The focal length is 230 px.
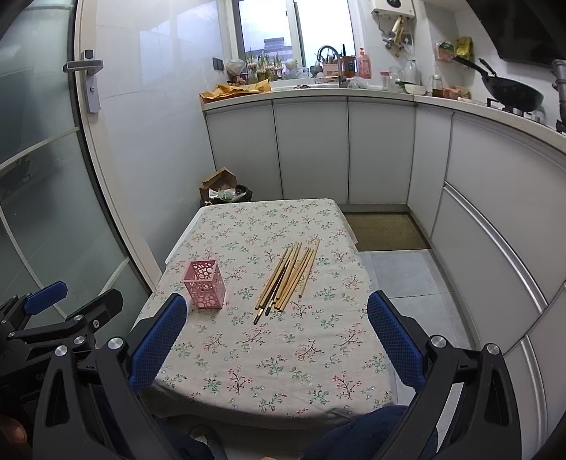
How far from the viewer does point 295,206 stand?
2.908 feet

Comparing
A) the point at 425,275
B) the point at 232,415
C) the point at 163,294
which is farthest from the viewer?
the point at 425,275

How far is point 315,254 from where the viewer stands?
2.141ft

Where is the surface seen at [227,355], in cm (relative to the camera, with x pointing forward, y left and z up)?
(40.2, 11.2, -25.7)

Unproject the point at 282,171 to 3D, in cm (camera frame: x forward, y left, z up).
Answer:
(128.8, 0.0, 33.9)

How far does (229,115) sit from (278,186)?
51.3 cm

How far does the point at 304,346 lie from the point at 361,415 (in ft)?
0.61

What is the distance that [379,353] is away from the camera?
0.37 metres

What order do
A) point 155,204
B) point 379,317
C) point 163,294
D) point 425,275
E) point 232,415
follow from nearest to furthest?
1. point 379,317
2. point 232,415
3. point 163,294
4. point 155,204
5. point 425,275

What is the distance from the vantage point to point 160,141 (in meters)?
0.79

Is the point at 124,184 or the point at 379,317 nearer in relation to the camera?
the point at 379,317

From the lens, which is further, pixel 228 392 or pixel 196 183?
pixel 196 183

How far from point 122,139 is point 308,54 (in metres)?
1.57

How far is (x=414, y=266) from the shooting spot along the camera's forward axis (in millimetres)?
963

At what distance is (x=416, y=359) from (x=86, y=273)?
0.57 m

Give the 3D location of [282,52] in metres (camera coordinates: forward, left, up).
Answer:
(1.399, -0.004, 1.421)

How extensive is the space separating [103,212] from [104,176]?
8.9 centimetres

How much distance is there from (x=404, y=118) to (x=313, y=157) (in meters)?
0.59

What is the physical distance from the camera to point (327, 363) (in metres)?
0.37

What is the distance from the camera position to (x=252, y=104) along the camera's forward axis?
1084mm

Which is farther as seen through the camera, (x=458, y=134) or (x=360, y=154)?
(x=360, y=154)

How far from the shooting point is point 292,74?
1449mm

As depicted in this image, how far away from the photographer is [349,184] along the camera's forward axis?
1.28m
